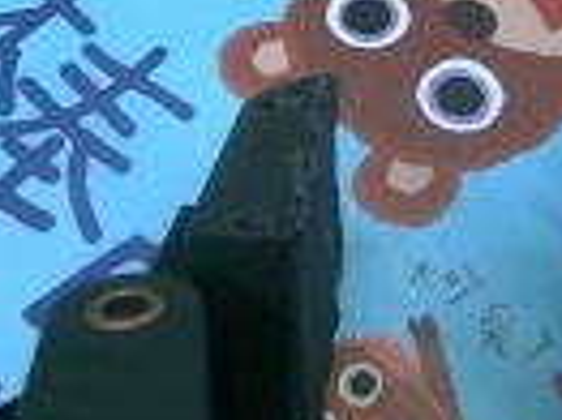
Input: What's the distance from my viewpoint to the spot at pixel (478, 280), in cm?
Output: about 10.7 cm
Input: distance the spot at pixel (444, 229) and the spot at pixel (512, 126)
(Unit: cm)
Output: about 1.7 cm
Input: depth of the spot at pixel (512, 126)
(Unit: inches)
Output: about 4.5 in
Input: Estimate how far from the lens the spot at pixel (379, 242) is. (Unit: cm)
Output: about 11.1 cm
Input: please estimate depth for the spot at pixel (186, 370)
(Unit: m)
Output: about 0.064 m
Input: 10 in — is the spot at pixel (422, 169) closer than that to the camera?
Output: yep
